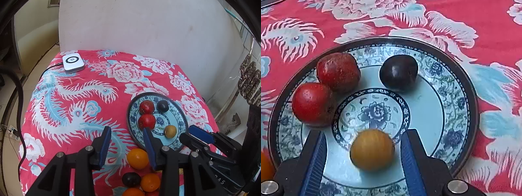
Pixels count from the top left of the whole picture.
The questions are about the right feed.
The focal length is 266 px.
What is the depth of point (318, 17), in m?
0.30
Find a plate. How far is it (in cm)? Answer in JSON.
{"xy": [455, 81], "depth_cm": 18.4}
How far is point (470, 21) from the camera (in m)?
0.24
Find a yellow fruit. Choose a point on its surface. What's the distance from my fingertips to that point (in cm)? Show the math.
Where the fingertips would meet: pixel (367, 142), depth ≈ 12.9 cm
Yellow fruit: pixel (372, 149), depth ≈ 14.5 cm
Forward = object depth − fingertip depth = 14.5 − 12.9 = 1.6 cm
Right of the fingertips ≈ 0.3 cm
Down from the fingertips ≈ 0.9 cm
Straight-line distance = √(forward² + right² + down²) = √(1.6² + 0.3² + 0.9²) = 1.9 cm
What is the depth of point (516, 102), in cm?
17.1
